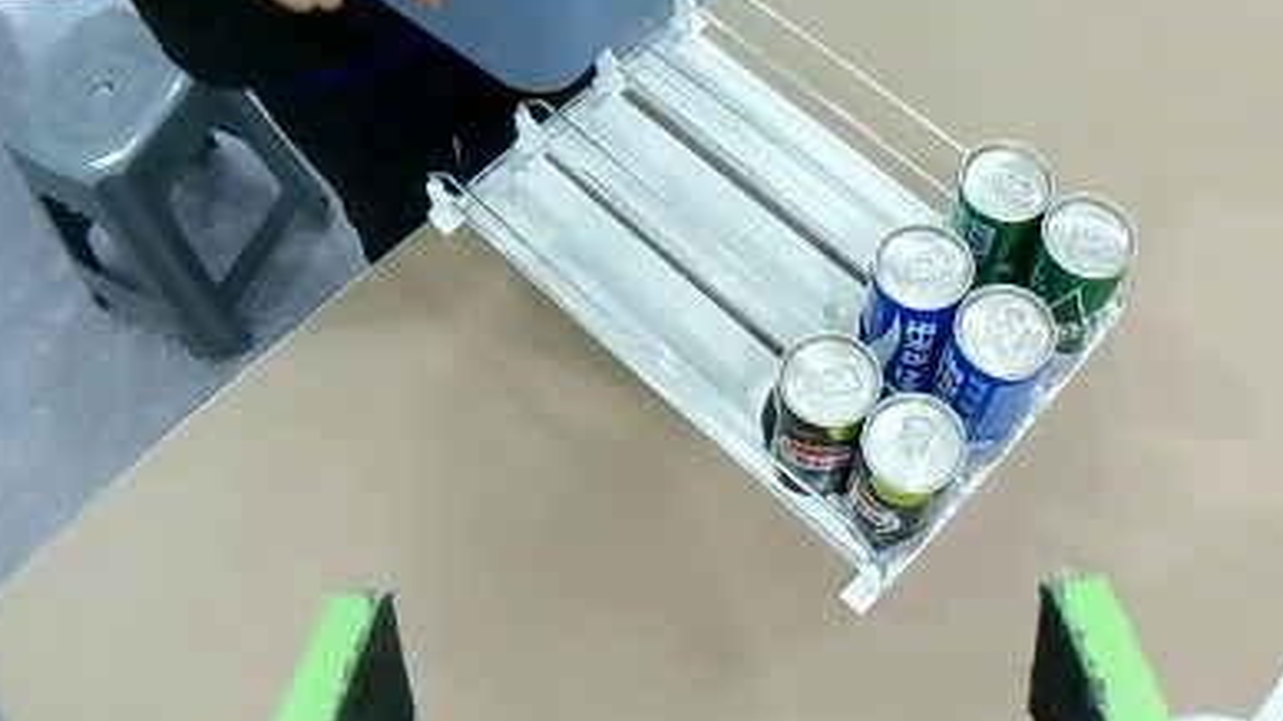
Which side of the green can @ (1089, 236) is the grey stool @ (110, 120) not on, left or right? Answer in JSON.
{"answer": "right"}
If you push the grey stool @ (110, 120) toward the centre of the photo, on which side of it are you, right or left? Answer in JSON.
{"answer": "left"}
Would a depth camera at this viewpoint give the green can @ (1089, 236) a greater depth reading than the grey stool @ (110, 120)? Answer in JSON.
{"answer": "no"}
Counting pixel columns from the left edge, does the green can @ (1089, 236) come before the middle column? Answer in JSON.
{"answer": "no"}
